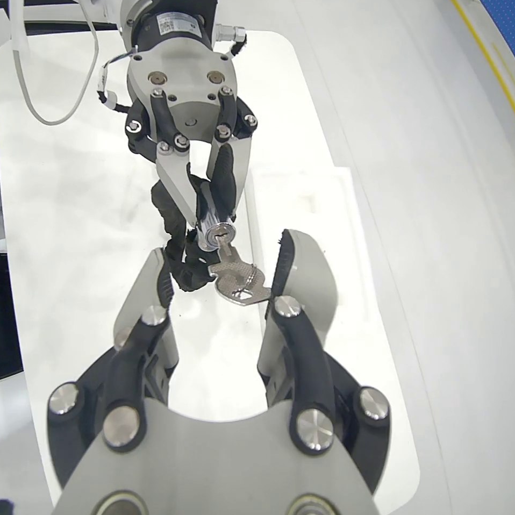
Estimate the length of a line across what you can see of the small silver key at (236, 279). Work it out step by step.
True size ≈ 2.5 cm
Opposite edges: (222, 295), (250, 264)
Size in pixels = √((250 − 222)² + (295 − 264)²) = 42 px
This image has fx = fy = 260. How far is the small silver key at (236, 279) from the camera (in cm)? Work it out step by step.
Distance from the camera = focal length × true size ÷ size in pixels = 260 × 2.5 ÷ 42 = 15.5 cm
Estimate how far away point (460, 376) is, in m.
1.214
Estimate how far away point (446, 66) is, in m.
1.690
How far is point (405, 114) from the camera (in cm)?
148.5
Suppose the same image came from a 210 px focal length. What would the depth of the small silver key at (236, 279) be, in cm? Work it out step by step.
Distance from the camera = focal length × true size ÷ size in pixels = 210 × 2.5 ÷ 42 = 12.5 cm
